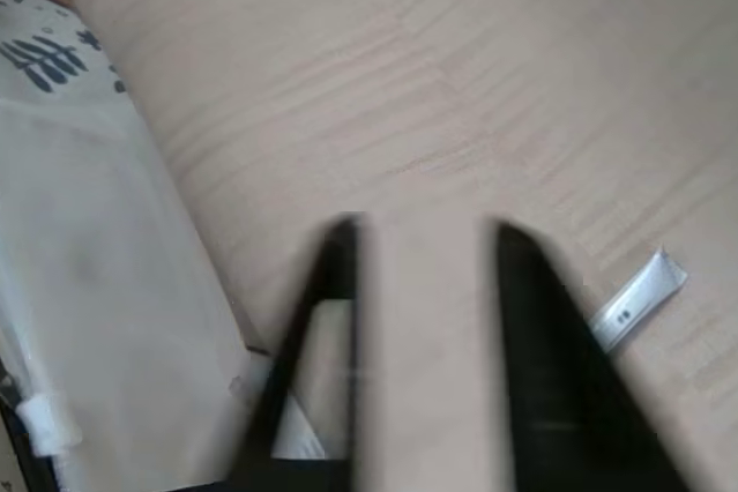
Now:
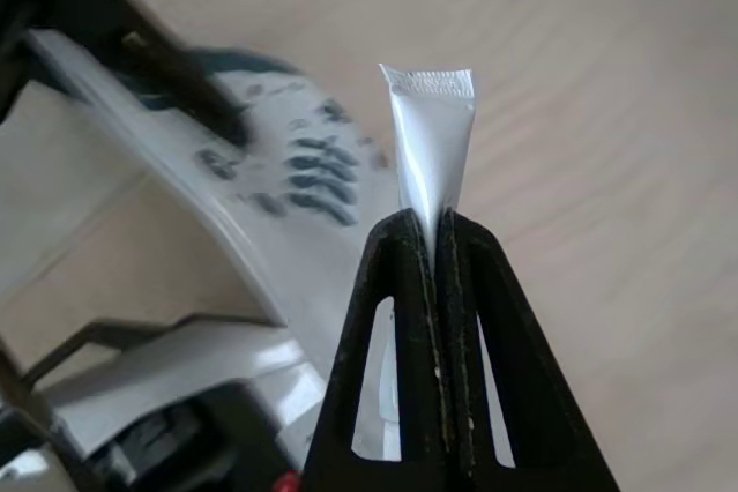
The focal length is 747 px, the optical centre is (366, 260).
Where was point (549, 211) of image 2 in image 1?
[430, 148]
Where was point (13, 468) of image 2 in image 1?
out of view
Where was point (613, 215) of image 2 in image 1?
[489, 153]
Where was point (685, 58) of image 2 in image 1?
[575, 23]
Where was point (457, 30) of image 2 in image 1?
out of view
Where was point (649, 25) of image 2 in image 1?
out of view
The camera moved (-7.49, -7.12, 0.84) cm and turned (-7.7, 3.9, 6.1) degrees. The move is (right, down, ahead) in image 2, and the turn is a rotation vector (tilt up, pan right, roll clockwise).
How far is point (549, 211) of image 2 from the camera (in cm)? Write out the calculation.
Same point in image 1: (430, 148)
Lens distortion: small
With the camera's turn undone = (430, 148) rotated by (7.7, -3.9, -6.1) degrees = (362, 40)
Parallax in x = 362 - 549 = -187 px
Pixels from centre = 362 - 366 = -4 px
Depth = (focal length * move right - pixels from centre * move ahead) / parallax = (747 * (-7.49) - (-4) * 0.84) / (-187) = (-5595.03 - (-3.36)) / (-187) = -5591.67 / (-187) = 29.9 cm
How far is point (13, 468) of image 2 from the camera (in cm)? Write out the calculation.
Same point in image 1: out of view, so can't triangulate
Depth ~ 48.4 cm
